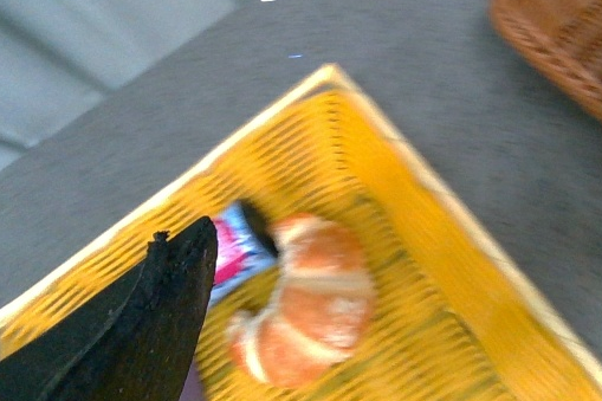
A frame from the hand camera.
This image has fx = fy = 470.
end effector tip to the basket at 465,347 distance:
20 centimetres
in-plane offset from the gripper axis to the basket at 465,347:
5 centimetres to the right; 16 centimetres down
